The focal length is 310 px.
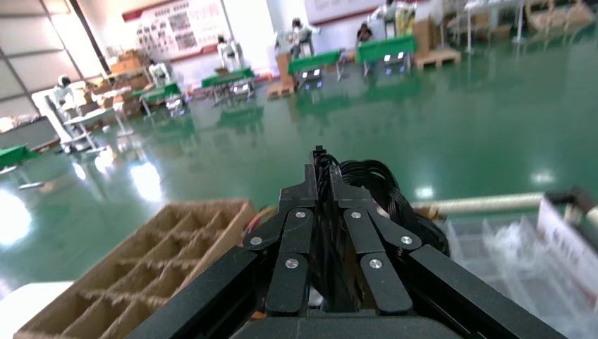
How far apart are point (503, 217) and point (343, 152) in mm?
3281

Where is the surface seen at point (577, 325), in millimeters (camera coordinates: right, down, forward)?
(410, 228, 453)

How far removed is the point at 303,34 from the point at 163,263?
8.15 meters

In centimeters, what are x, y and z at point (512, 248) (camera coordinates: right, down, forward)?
(40.4, 14.7, 58.5)

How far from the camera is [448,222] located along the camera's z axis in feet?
2.27

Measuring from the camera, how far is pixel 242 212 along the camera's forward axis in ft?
2.22

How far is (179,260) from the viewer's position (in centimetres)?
60.0

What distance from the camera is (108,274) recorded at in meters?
0.64

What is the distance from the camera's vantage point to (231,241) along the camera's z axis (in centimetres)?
61.4

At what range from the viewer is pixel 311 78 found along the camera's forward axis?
323.43 inches

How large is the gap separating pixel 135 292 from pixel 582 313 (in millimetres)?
760

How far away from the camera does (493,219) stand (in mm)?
655

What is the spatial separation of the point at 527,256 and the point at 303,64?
7.71m

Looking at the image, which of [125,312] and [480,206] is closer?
[125,312]

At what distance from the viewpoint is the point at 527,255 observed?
22.37 inches

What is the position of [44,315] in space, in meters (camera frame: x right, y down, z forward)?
(-0.448, 0.249, 0.532)

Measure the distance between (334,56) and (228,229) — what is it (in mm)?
7658

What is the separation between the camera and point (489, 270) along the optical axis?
1.874 ft

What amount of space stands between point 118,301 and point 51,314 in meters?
0.12
